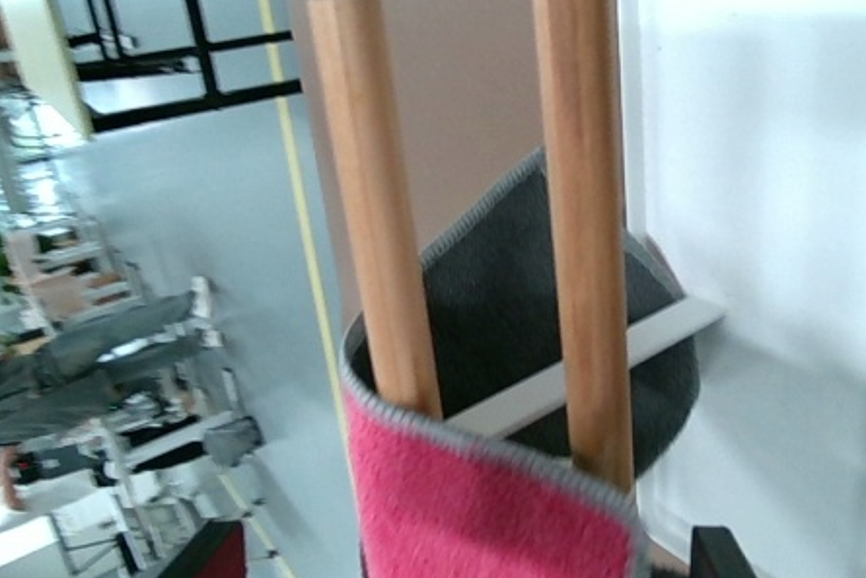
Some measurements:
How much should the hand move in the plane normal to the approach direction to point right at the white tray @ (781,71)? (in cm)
Right 8.7 centimeters; up 11.0 centimeters

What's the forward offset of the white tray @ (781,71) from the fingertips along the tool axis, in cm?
6.6 centimeters

